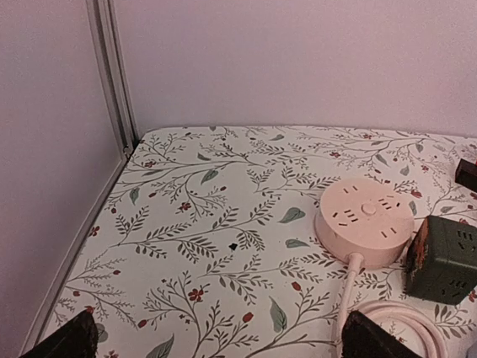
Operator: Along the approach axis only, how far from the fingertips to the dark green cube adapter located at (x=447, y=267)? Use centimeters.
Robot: 6
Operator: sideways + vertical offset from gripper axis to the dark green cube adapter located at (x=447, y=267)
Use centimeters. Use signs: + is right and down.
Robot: [+17, +4]
